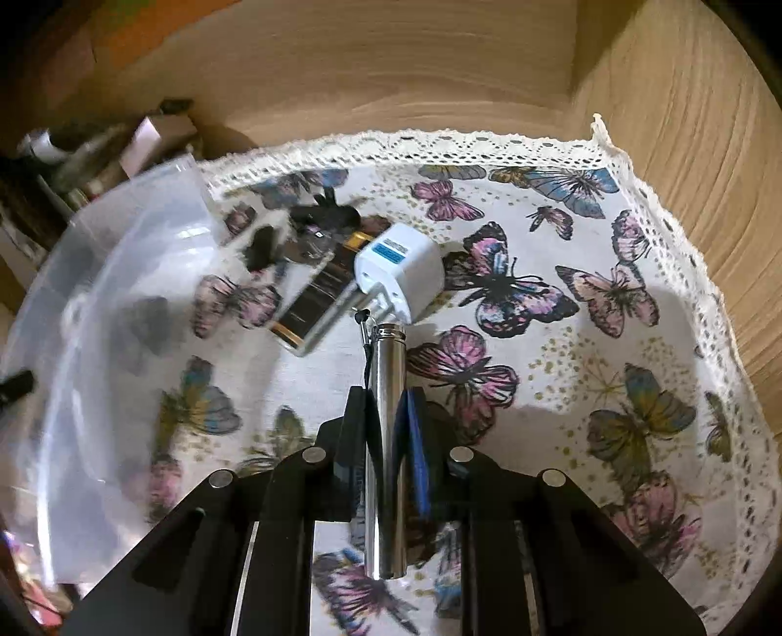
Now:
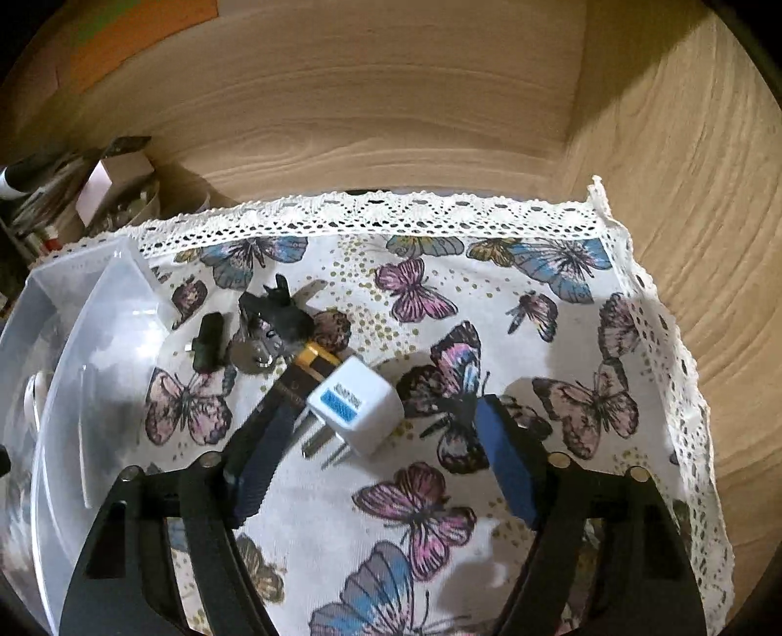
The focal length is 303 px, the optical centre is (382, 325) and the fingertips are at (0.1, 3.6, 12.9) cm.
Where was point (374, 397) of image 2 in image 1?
[420, 245]
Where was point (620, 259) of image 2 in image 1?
[625, 181]
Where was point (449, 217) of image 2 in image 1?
[471, 150]
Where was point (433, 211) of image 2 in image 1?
[457, 145]
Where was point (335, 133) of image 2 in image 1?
[363, 91]
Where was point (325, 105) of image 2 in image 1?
[352, 66]
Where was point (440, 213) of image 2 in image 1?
[463, 146]
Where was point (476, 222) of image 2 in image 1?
[495, 154]
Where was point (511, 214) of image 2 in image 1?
[525, 148]
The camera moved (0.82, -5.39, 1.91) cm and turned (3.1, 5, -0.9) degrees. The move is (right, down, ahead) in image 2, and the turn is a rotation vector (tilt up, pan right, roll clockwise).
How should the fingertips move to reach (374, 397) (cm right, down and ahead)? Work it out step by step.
Match in image 1: (420, 245)
Lens distortion: small
Without the rotation = (420, 245) rotated by (-3.1, -5, 0.9) degrees = (394, 263)
Shift in y = 263 − 397 = -134 px
Pixels from centre = 263 − 325 = -62 px
Depth = (focal length × move down − pixels from centre × move ahead) / shift = (303 × (-5.39) − (-62) × 1.91) / (-134) = (-1633.17 − (-118.42)) / (-134) = -1514.75 / (-134) = 11.3 cm
Right of the camera = (x − centre x) × depth / focal length = (374 − 382) × 11.3 / 303 = -0.3 cm
Down from the camera = (y − centre y) × depth / focal length = (397 − 325) × 11.3 / 303 = 2.7 cm
From the fingertips = (right, down, depth) − fingertips = (-0.3, 2.7, 11.3) − (0.1, 3.6, 12.9) = (-0.4, -0.9, -1.6) cm
If I closed now, would that point be between the fingertips? maybe
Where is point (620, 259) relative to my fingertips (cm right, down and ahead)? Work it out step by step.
Match in image 1: (625, 181)
Lens distortion: too large to triangulate
Estimated depth ≈ 16.1 cm
Right of the camera ≈ 16.9 cm
Down from the camera ≈ -4.6 cm
From the fingertips = (right, down, depth) − fingertips = (16.9, -4.6, 16.1) − (0.1, 3.6, 12.9) = (16.8, -8.2, 3.2) cm
If I closed now, would that point be between the fingertips? no
